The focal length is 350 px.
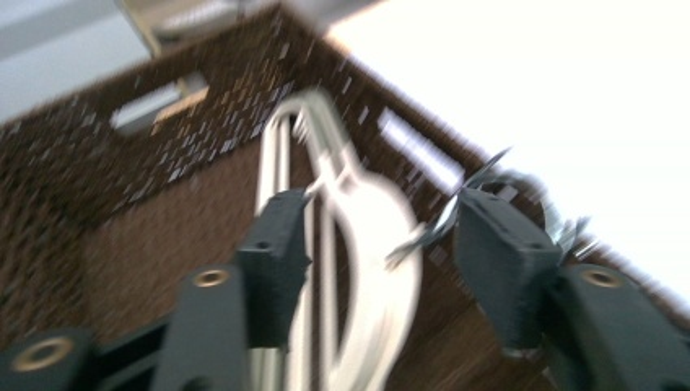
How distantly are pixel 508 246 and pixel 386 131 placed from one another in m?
0.18

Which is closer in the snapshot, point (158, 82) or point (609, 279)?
point (609, 279)

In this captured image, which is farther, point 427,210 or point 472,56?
point 472,56

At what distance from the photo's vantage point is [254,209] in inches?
12.44

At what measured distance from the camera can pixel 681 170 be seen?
0.902ft

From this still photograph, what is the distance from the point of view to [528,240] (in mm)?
73

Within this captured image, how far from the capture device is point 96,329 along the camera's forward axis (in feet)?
0.88

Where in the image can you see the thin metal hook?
[441,220]

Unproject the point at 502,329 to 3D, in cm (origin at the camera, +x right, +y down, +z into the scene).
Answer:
(3.5, 3.0, 7.8)

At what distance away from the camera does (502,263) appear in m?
0.08

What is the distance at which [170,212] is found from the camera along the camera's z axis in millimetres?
326

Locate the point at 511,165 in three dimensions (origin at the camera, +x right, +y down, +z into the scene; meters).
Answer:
(0.145, -0.025, 0.302)

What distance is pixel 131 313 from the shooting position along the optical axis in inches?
10.73

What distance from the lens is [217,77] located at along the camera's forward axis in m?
0.31

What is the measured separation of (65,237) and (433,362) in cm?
30.7

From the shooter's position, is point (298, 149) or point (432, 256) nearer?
point (432, 256)

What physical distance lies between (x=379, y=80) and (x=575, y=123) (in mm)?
216

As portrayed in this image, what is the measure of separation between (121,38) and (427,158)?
1295 mm
